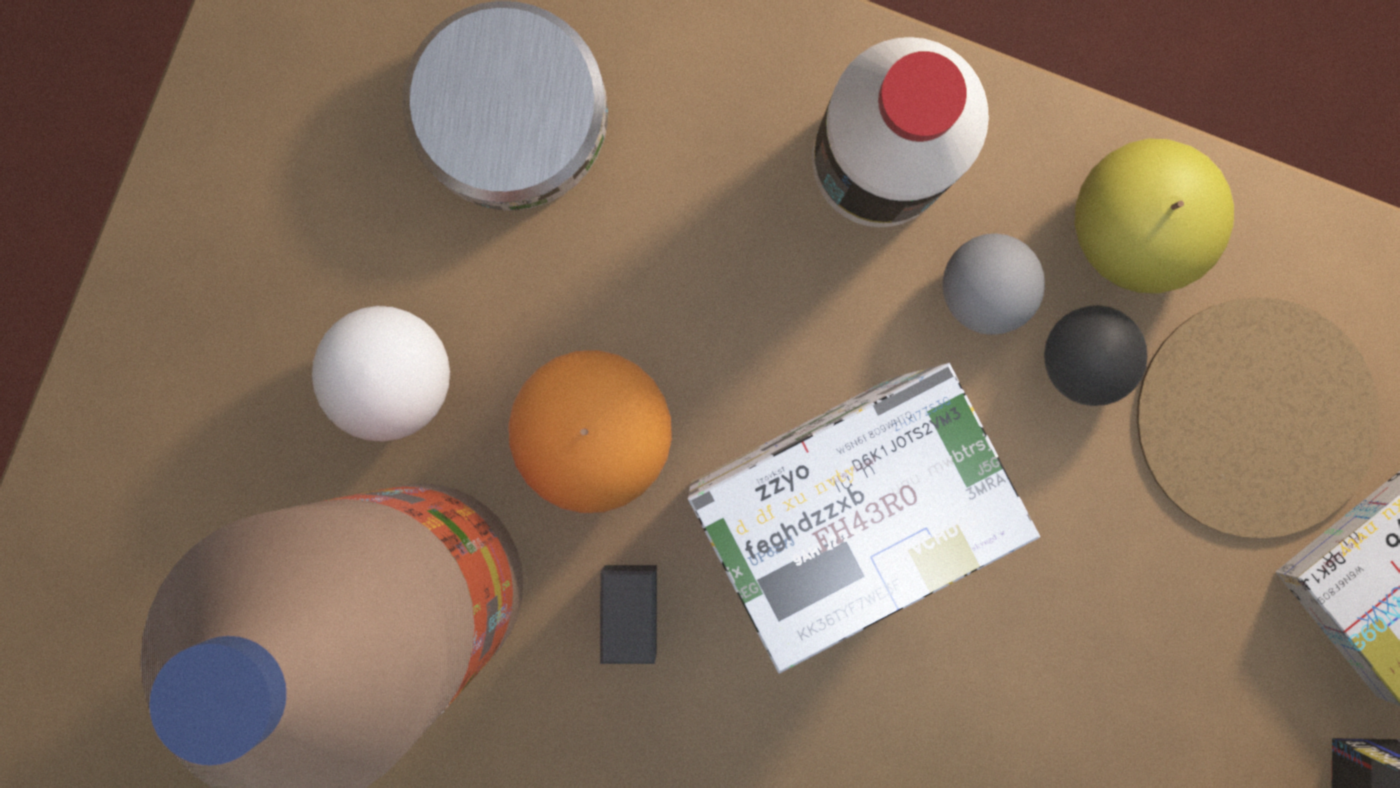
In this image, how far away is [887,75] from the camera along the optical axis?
1.904 ft

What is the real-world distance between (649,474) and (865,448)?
0.148 m

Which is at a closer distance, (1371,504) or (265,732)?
(265,732)

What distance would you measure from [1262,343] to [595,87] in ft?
1.012

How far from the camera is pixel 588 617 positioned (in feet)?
2.358

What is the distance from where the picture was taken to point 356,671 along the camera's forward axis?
0.454 metres

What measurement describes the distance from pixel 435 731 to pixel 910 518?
0.273 m

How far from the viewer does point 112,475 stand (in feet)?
2.362

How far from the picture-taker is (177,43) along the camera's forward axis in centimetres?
72.4

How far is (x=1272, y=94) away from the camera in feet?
5.275

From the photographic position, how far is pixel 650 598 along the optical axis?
68.4 cm

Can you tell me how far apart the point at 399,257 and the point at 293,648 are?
1.029ft

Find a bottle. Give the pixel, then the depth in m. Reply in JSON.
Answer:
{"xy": [898, 131], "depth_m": 0.586}

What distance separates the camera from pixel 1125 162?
67.3 cm

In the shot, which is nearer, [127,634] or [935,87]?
[935,87]

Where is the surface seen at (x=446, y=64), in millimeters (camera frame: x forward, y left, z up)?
(688, 106, 138)

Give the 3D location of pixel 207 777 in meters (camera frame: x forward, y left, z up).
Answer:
(0.476, 0.142, -0.111)

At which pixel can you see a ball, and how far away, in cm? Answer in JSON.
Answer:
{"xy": [380, 373], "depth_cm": 66.4}

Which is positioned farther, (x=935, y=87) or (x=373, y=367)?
(x=373, y=367)
